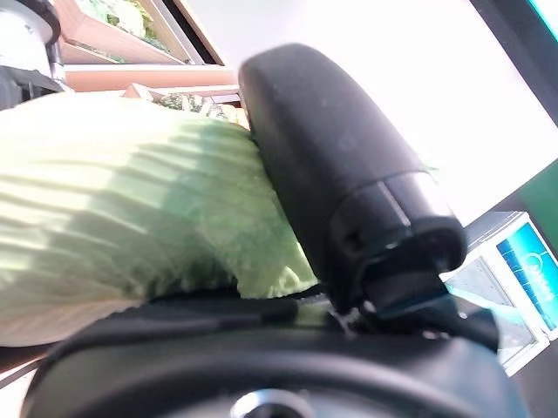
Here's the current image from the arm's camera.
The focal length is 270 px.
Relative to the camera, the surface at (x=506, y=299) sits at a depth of 1.25 metres.
